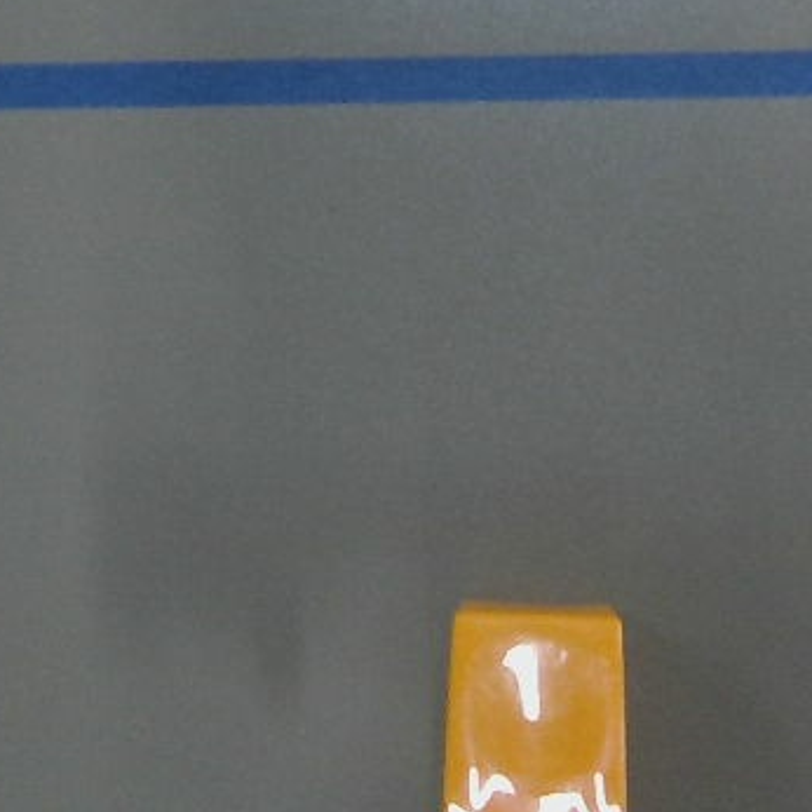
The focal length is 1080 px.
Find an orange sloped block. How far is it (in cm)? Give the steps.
Pixel: (536, 770)
Opposite edges: (447, 767), (625, 767)
Size in the image = 625 - 447 = 178 px
Physical size ≈ 3.0 cm
Distance from the camera = focal length · physical size / size in the image = 1080 · 3.0 / 178 = 18.2 cm
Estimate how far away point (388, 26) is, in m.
0.233
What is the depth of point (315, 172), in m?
0.231
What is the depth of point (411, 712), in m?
0.219
